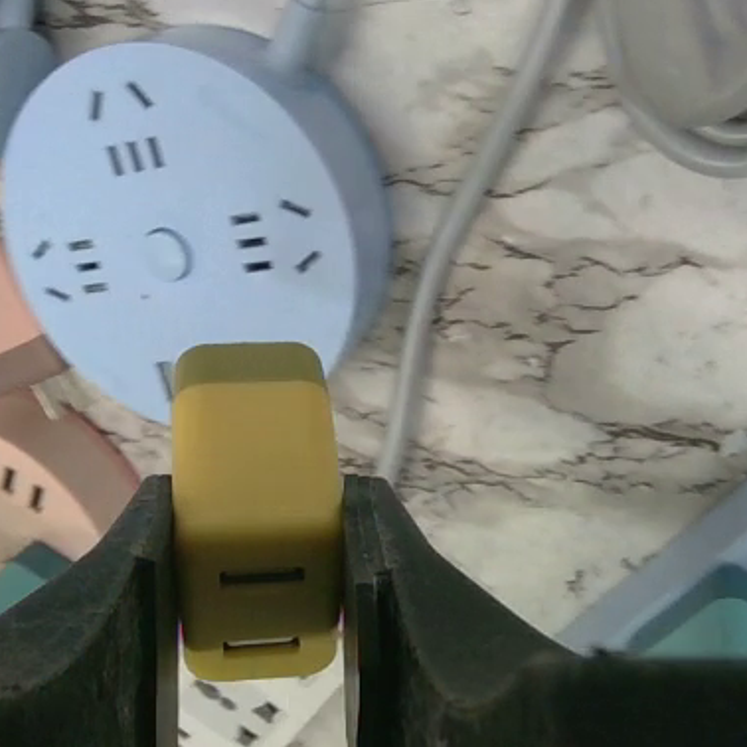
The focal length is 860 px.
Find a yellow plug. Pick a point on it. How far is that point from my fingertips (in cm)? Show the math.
Where the fingertips would meet: at (273, 491), depth ≈ 14.9 cm
Yellow plug: at (255, 477), depth ≈ 13.1 cm
Forward = object depth - fingertip depth = 13.1 - 14.9 = -1.8 cm
Right of the fingertips ≈ -0.2 cm
Down from the fingertips ≈ -0.4 cm
Straight-line distance = √(forward² + right² + down²) = √((-1.8)² + (-0.2)² + (-0.4)²) = 1.9 cm
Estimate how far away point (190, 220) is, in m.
0.22
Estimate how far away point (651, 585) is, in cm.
23.3
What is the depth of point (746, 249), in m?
0.20
